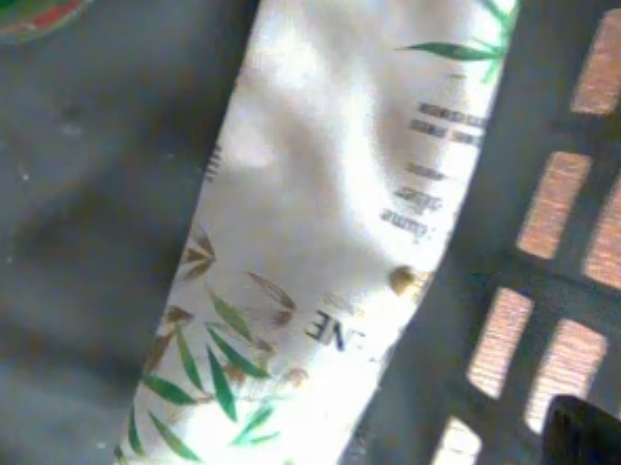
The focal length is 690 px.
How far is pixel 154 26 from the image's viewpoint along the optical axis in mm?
164

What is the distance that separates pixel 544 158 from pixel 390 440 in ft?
0.29

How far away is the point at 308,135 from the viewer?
15.8cm

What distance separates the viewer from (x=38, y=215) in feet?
0.55

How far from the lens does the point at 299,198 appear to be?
16.1 centimetres

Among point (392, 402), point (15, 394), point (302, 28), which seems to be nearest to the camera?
point (302, 28)

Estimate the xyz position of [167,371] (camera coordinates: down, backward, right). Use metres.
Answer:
(0.034, -0.167, -0.036)

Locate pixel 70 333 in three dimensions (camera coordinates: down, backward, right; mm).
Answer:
(27, -175, -63)

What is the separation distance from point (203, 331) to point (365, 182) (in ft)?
0.17

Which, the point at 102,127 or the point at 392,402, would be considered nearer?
the point at 102,127

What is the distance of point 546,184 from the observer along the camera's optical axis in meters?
0.18

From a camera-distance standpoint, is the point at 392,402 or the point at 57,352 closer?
the point at 57,352

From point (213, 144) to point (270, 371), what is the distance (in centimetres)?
5.8

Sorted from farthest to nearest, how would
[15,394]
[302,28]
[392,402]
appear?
[392,402], [15,394], [302,28]

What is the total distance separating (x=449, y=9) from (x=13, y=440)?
0.15m

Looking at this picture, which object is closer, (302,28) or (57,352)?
(302,28)

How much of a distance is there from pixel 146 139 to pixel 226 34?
33 millimetres

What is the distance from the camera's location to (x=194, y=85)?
169mm

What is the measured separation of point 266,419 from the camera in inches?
6.66

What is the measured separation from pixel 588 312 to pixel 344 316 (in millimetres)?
56

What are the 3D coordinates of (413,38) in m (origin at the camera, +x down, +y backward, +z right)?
(-0.042, -0.152, 0.022)

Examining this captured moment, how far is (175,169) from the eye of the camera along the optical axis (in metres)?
0.17

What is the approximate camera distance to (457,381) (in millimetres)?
193
